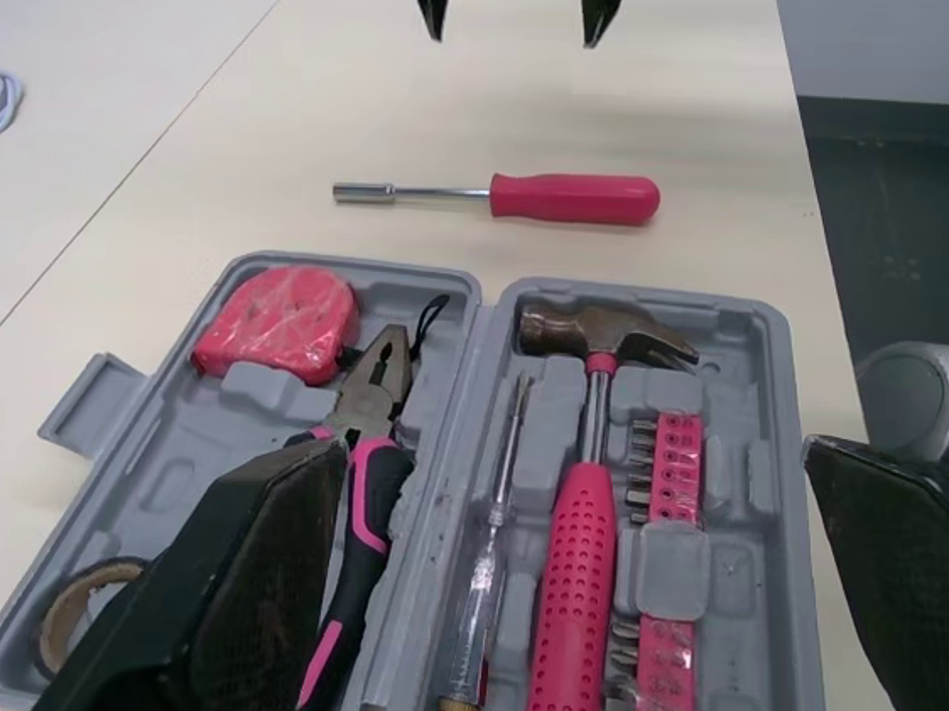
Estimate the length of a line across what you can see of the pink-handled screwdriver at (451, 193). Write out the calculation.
Real size ≈ 17.0 cm
Opposite edges: (333, 189), (659, 202)
Apparent size = sqrt((659 - 333)^2 + (202 - 189)^2) = 326 px
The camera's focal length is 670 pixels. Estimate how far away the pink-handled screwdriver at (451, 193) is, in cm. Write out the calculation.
Distance from the camera = focal length * real size / apparent size = 670 * 17.0 / 326 = 34.9 cm
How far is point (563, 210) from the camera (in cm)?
33.8
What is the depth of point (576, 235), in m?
0.335
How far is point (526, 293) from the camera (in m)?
0.283
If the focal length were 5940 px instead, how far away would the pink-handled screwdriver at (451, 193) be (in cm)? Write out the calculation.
Distance from the camera = focal length * real size / apparent size = 5940 * 17.0 / 326 = 309.8 cm
